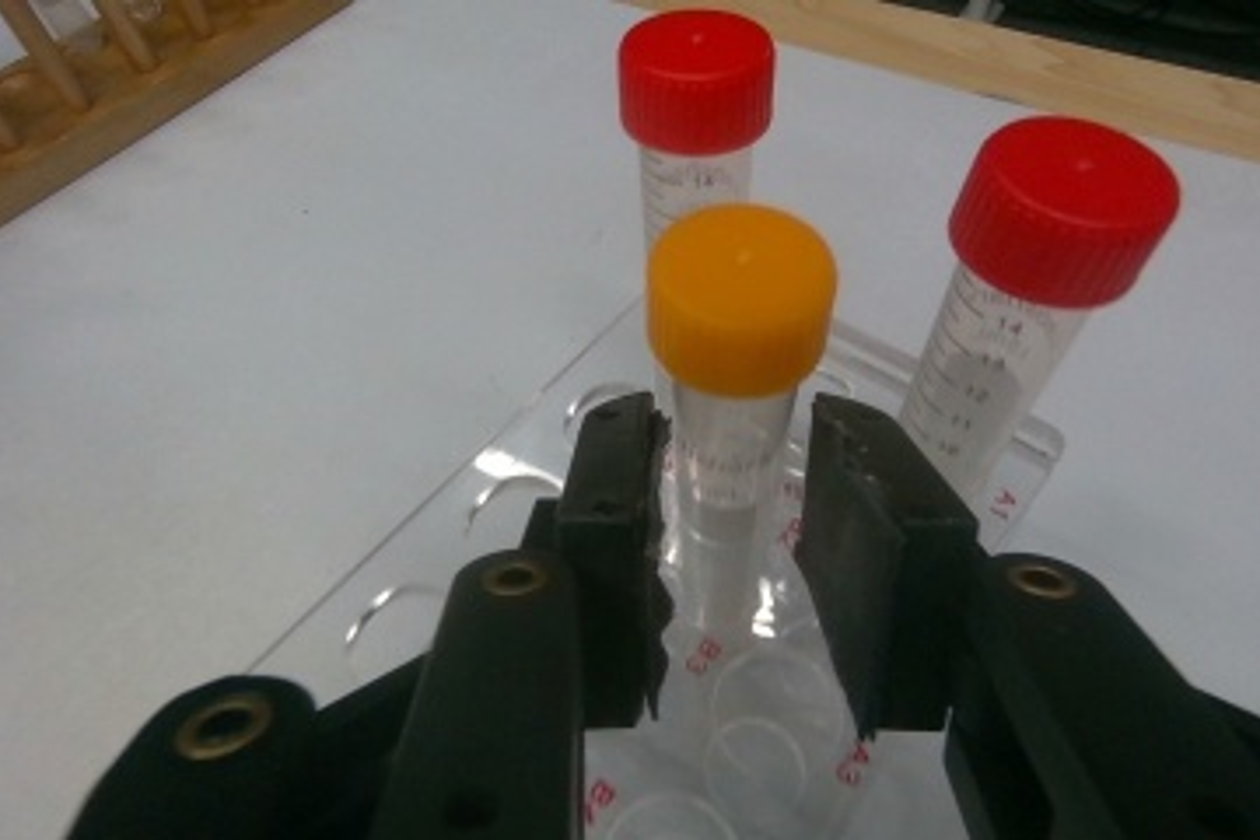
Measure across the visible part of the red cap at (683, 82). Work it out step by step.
Real span ~ 1.9 cm
Opposite edges: (621, 82), (771, 82)
Span in pixels = 771 - 621 = 150 px
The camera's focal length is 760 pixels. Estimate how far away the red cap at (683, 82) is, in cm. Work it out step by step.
Depth = focal length * real span / span in pixels = 760 * 1.9 / 150 = 9.6 cm
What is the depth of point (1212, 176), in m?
0.274
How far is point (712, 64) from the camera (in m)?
0.094
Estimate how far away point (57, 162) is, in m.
0.285
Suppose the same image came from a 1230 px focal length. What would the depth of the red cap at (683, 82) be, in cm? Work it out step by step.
Depth = focal length * real span / span in pixels = 1230 * 1.9 / 150 = 15.6 cm
